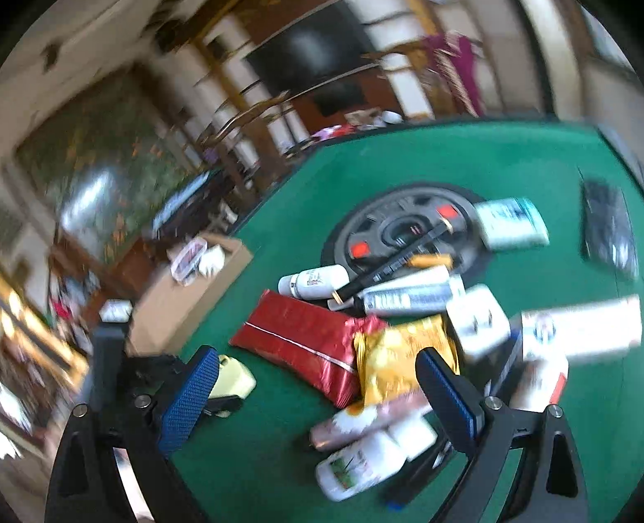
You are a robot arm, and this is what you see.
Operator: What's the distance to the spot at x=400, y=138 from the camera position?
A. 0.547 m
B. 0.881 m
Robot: A
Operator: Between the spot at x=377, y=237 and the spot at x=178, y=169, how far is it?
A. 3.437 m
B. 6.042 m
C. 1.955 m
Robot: A
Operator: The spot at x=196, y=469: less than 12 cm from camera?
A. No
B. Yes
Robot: A
